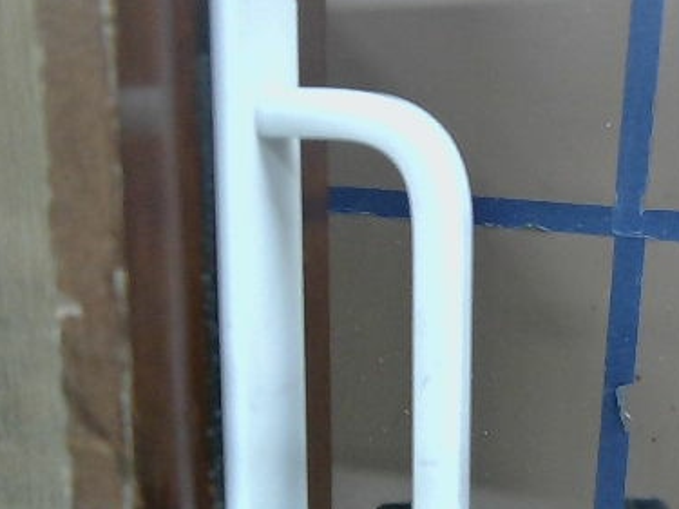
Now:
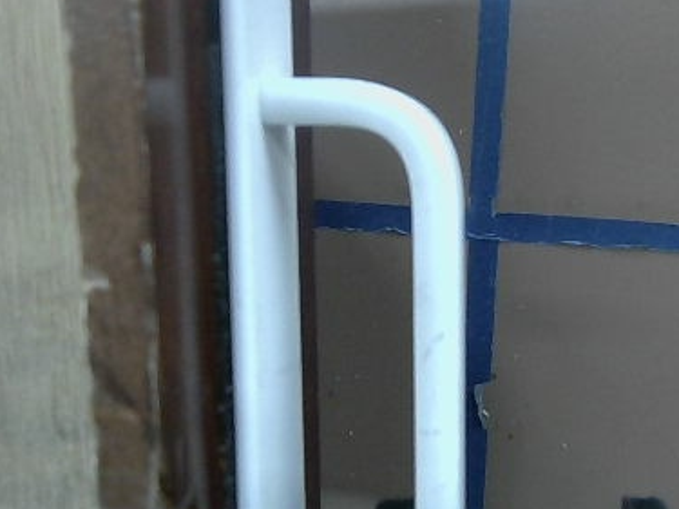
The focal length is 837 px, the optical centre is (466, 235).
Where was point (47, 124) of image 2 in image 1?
hidden
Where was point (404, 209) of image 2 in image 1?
[546, 204]
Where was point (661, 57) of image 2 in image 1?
out of view
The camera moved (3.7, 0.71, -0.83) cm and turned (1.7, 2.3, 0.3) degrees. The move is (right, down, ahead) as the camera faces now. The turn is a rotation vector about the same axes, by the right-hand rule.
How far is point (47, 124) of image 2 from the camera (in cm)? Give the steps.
Same point in image 1: hidden, so can't triangulate
Depth ~ 18.9 cm
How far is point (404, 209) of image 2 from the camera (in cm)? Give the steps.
Same point in image 1: (546, 204)
Lens distortion: small
Corrected for the turn = (546, 204) rotated by (-1.7, -2.3, -0.3) degrees = (512, 229)
Parallax in x = 512 - 404 = 108 px
Pixels from centre = 512 - 466 = 46 px
Depth = (focal length * move right - pixels from centre * move ahead) / parallax = (837 * 3.7 - 46 * (-0.83)) / 108 = (3096.9 - (-38.18)) / 108 = 3135.08 / 108 = 29.0 cm
